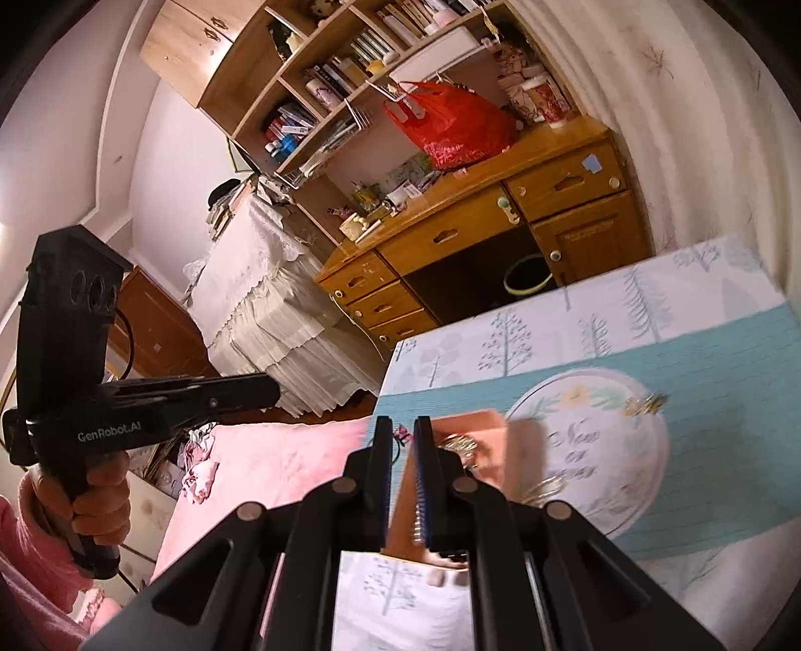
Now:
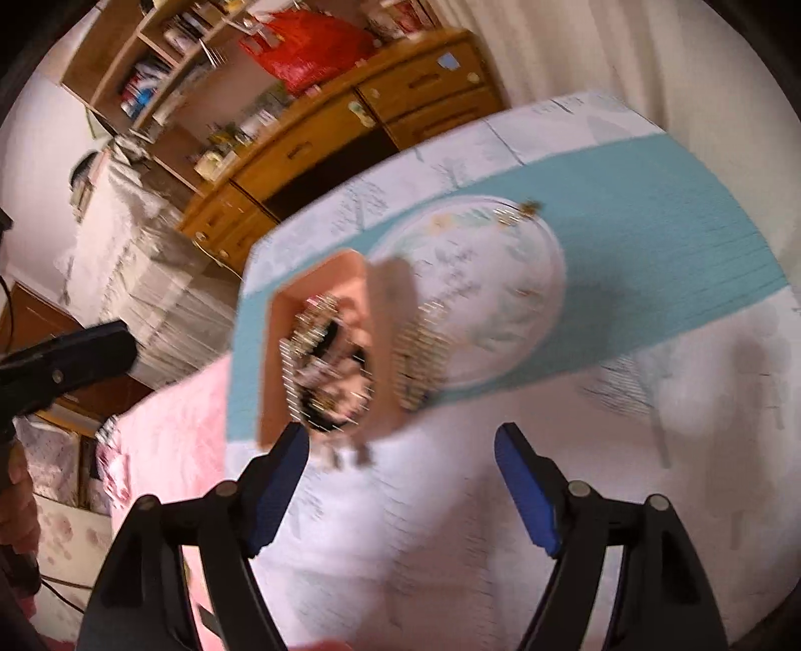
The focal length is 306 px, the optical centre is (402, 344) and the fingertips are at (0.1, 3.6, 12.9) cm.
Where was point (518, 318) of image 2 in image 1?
[616, 507]
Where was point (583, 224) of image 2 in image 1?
[695, 424]
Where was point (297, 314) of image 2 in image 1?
[438, 445]
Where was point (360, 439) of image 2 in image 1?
[467, 571]
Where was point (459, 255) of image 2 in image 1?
[585, 434]
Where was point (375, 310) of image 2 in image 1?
[507, 468]
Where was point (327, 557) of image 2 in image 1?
[402, 637]
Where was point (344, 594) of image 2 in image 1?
out of view
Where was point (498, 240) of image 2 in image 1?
[620, 428]
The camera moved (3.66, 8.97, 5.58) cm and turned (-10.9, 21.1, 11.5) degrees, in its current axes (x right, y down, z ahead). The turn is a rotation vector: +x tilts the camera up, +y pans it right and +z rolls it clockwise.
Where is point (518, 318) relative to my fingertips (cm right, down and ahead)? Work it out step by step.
Same point in image 1: (616, 507)
Lens distortion: too large to triangulate
Depth by eye ≈ 22.1 cm
Right of the camera ≈ 8.9 cm
Down from the camera ≈ -2.0 cm
From the fingertips = (right, down, depth) - fingertips = (8.9, -2.0, 22.1) - (0.1, 3.6, 12.9) = (8.8, -5.6, 9.2) cm
Between the fingers? no
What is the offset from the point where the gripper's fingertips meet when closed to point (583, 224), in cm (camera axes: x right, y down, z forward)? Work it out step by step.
Same point in image 1: (695, 424)
Lens distortion: too large to triangulate
Depth by eye ≈ 21.8 cm
Right of the camera ≈ 15.9 cm
Down from the camera ≈ -10.4 cm
From the fingertips = (right, down, depth) - fingertips = (15.9, -10.4, 21.8) - (0.1, 3.6, 12.9) = (15.8, -14.0, 8.9) cm
Between the fingers? no
